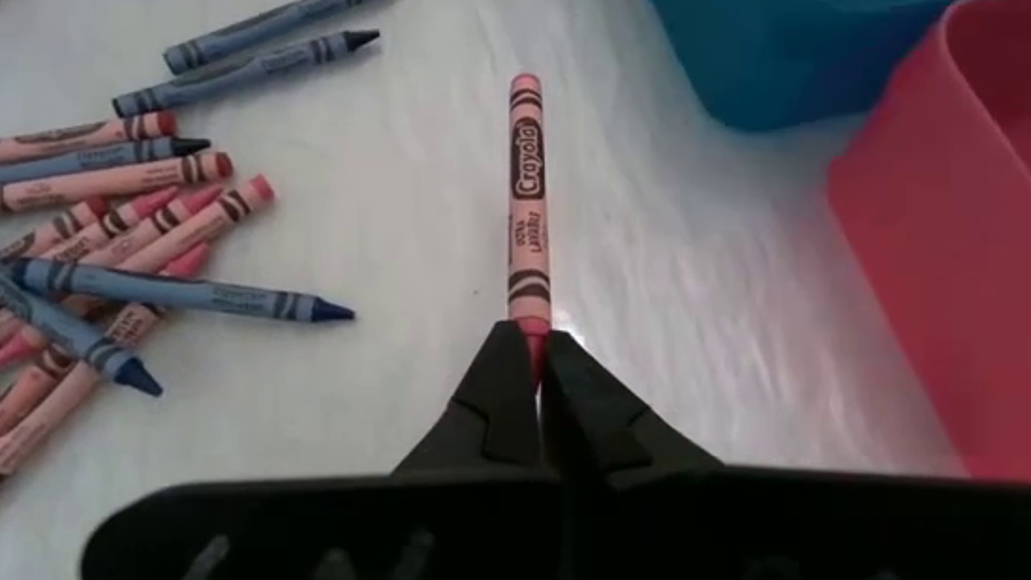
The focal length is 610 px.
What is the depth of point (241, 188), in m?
0.188
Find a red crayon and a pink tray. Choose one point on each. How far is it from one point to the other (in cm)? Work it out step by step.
Red crayon: at (530, 290), depth ≈ 10.8 cm
Pink tray: at (951, 175), depth ≈ 14.8 cm
Offset across the image ≈ 11.0 cm
Depth offset = 14.8 − 10.8 = 4.0 cm
Total distance = √(offset across the image² + depth offset²) = √(11.0² + 4.0²) = 11.7 cm
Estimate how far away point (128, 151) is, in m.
0.192
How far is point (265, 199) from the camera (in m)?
0.191
